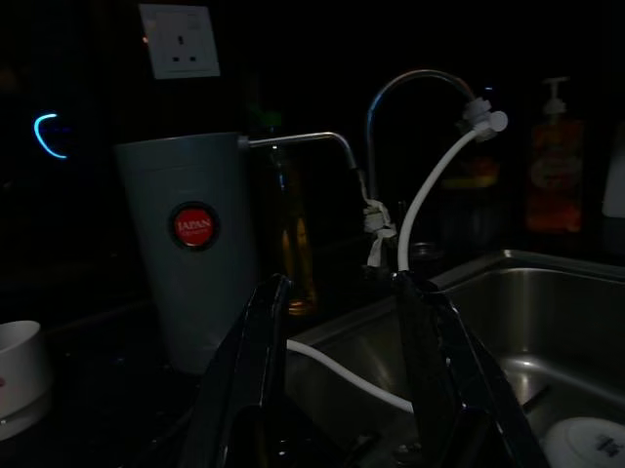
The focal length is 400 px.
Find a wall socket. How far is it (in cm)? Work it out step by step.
Position in the image: (179, 38)
Opposite edges: (148, 44), (212, 35)
Size in the image = √((212 − 148)² + (44 − 35)²) = 65 px
Real size ≈ 8.4 cm
Distance = focal length × real size ÷ size in the image = 400 × 8.4 ÷ 65 = 51.7 cm
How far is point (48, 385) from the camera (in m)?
0.38
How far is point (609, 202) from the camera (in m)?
0.78
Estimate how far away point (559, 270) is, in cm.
62.8
